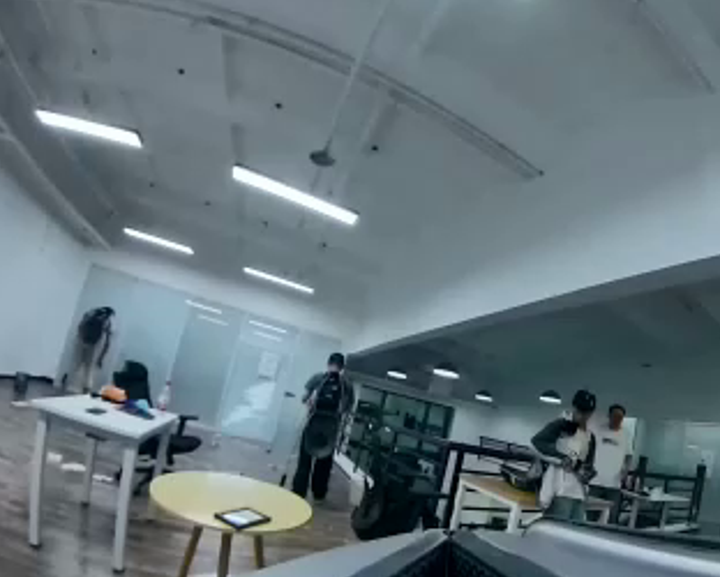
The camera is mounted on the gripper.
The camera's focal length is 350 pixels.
The distance from the camera to the surface at column 195, row 171 comes out to 5.2 m.
The distance from the camera to the surface at column 471, row 105 comes out to 2.6 m.
The distance from the camera to the surface at column 695, row 225 comes out to 1.3 m.
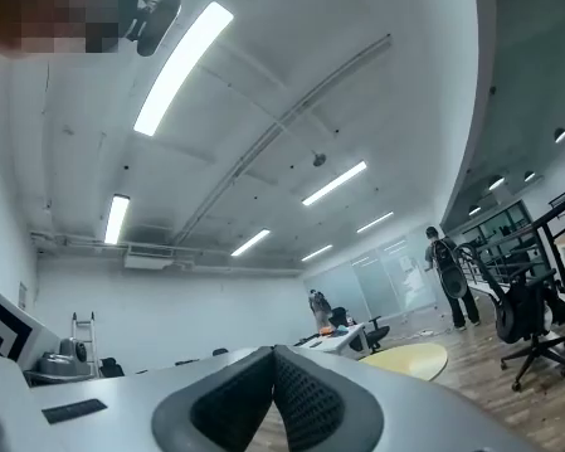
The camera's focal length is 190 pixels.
The distance from the camera to the surface at column 106, row 305 comes out to 2.7 m.
The distance from the camera to the surface at column 277, row 125 comes out to 2.5 m.
The distance from the camera to the surface at column 126, row 180 comes out to 2.3 m.
